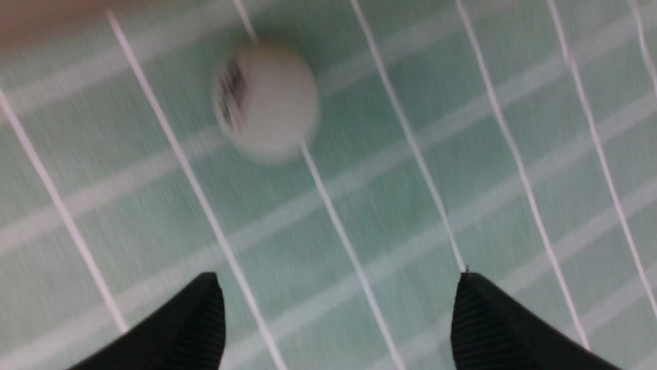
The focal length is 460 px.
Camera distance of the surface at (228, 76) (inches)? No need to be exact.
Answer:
7 in
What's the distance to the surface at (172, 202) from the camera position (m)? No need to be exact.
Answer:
0.17 m
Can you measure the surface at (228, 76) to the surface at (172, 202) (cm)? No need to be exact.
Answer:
5 cm
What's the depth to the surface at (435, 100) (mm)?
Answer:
201 mm
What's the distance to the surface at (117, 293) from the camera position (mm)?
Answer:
172 mm
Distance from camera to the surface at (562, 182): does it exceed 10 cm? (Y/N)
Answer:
Y
